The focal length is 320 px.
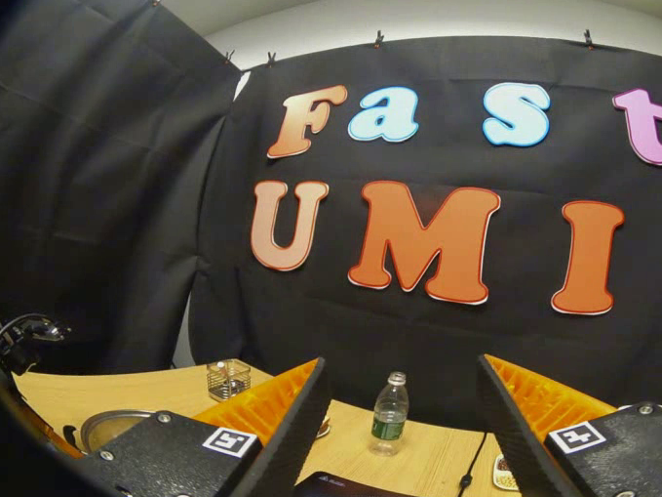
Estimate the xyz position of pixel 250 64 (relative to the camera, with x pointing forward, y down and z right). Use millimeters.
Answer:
(1445, -1130, -524)

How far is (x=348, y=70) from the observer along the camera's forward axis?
3.419 feet

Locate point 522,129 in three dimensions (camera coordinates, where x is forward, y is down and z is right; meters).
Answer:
(0.668, -0.364, 0.501)

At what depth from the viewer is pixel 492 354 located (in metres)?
0.643

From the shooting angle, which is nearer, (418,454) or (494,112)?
(418,454)

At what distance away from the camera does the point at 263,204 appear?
3.477 feet

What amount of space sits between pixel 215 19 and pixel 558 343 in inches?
155.56

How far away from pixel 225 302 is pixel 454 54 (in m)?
1.295

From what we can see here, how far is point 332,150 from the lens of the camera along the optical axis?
0.963m

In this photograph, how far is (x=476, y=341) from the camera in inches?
26.37

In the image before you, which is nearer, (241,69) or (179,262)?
(179,262)

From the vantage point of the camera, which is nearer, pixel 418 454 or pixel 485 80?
pixel 418 454

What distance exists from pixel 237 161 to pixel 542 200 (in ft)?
3.534

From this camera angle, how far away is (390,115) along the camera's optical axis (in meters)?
0.885

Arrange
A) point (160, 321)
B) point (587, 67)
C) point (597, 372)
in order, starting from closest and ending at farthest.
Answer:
1. point (597, 372)
2. point (587, 67)
3. point (160, 321)

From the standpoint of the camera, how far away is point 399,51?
956 mm

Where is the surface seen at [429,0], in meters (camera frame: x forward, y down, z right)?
(1.529, -2.073, 0.588)

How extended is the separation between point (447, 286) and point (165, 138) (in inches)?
45.90

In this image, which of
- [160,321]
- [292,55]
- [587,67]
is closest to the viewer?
[587,67]

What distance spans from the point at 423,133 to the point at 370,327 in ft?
2.096

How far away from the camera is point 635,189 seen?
48.7 centimetres

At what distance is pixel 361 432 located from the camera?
60.1 cm

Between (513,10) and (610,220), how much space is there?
1.998 meters
